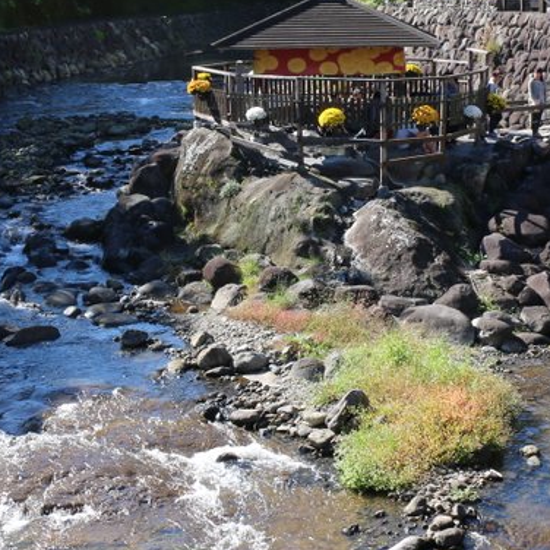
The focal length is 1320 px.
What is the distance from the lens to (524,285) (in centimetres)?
2265

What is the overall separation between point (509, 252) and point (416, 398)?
6.89 meters

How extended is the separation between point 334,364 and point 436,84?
9104mm

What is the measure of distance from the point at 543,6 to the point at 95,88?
17.9 metres

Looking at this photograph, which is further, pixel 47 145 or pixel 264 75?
pixel 47 145

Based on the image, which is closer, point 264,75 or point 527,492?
point 527,492

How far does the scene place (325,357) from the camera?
1974 centimetres

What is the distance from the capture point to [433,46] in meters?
25.7

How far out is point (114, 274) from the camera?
25355mm

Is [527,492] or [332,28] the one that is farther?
[332,28]

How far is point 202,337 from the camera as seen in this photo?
21.1 m

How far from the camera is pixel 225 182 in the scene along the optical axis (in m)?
25.7

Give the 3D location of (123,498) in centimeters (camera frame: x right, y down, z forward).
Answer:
(-183, 270, 1601)

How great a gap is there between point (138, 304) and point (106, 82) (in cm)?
3168

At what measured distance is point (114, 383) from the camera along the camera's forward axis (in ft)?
64.8

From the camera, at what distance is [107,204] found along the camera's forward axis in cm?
3048

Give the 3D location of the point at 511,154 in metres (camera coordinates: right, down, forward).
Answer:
(4.68, -2.39, 26.25)

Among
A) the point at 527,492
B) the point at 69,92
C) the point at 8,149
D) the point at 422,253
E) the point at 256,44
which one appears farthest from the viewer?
the point at 69,92

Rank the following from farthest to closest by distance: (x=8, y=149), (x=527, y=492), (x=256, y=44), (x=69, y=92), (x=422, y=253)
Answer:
1. (x=69, y=92)
2. (x=8, y=149)
3. (x=256, y=44)
4. (x=422, y=253)
5. (x=527, y=492)

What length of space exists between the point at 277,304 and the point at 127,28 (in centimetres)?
4364

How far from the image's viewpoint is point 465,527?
1508 cm

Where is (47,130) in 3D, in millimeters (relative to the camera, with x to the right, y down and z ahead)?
(-6962, -4410, 40289)

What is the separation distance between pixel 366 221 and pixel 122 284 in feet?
15.7
